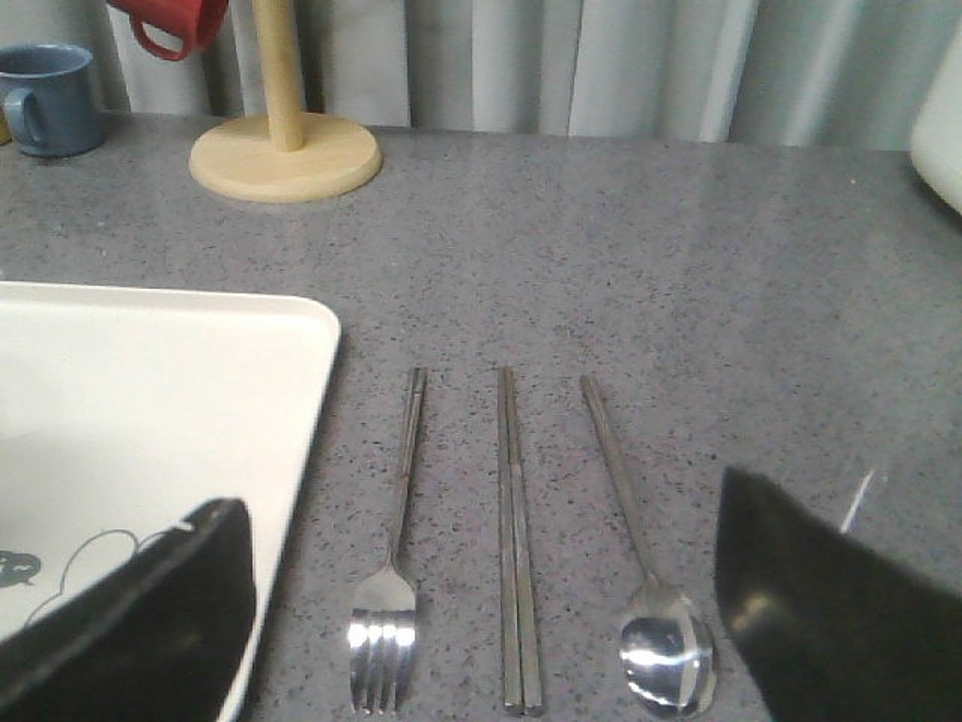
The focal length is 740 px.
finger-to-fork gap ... 188 millimetres.
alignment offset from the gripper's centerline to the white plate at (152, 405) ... 168 millimetres to the left, 90 millimetres down.
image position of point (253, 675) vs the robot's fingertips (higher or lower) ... Lower.
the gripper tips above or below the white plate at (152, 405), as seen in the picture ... Below.
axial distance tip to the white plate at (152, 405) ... 242 millimetres.
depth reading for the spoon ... 287 millimetres.
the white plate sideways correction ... 168 millimetres to the left.
